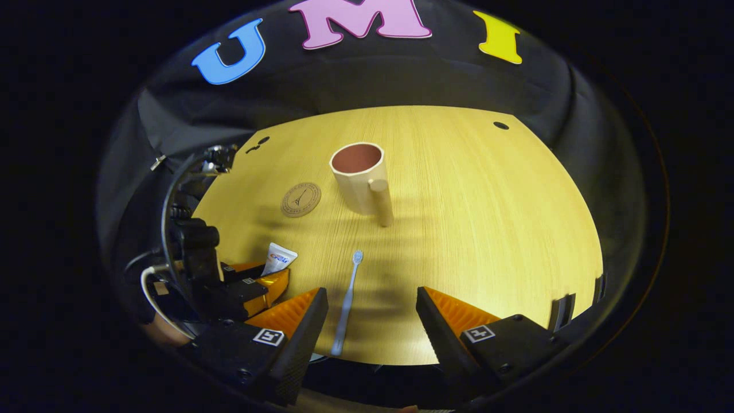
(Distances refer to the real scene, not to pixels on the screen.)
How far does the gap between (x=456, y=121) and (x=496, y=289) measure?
49.3cm

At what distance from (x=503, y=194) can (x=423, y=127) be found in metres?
0.288

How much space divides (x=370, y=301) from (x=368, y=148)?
0.792 ft

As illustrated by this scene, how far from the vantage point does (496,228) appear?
23.3 cm

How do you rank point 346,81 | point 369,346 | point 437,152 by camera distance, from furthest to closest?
1. point 346,81
2. point 437,152
3. point 369,346

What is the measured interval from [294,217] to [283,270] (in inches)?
4.68

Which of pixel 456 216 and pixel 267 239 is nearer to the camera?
pixel 456 216

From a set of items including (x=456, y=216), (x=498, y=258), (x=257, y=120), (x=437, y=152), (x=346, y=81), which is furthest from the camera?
(x=257, y=120)

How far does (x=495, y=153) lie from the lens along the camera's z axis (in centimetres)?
32.7

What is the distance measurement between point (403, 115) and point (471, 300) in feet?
1.820

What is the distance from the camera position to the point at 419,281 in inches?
8.51

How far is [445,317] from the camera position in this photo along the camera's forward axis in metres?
0.090

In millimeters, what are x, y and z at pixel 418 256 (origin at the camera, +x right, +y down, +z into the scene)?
(70, 69, 238)

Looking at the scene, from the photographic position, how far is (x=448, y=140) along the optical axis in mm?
377

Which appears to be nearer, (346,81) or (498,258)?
(498,258)

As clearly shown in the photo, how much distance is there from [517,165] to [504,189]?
0.111 metres

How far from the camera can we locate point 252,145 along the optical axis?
1.887 feet

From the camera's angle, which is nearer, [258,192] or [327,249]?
[327,249]

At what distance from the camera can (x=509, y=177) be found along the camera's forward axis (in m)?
0.281

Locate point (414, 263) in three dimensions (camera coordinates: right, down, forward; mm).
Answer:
(64, 79, 233)

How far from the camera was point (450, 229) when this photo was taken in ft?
0.822

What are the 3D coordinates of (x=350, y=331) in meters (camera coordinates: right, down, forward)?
(-0.022, 0.176, 0.191)

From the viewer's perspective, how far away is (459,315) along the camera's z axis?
89 mm
